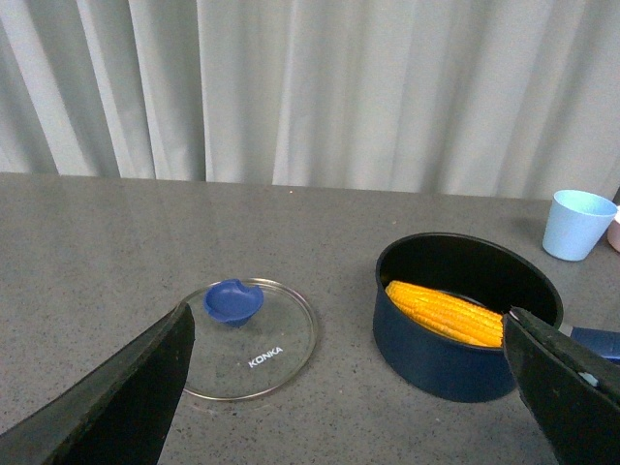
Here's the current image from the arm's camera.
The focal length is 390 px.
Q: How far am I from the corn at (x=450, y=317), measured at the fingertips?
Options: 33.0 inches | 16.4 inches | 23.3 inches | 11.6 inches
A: 11.6 inches
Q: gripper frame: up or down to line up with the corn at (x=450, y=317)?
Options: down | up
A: down
